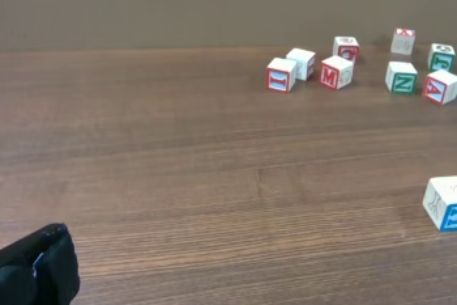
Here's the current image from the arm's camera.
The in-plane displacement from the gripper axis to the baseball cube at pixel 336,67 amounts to 68 mm to the right and 127 mm down.
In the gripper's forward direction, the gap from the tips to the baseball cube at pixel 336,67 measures 417 mm.
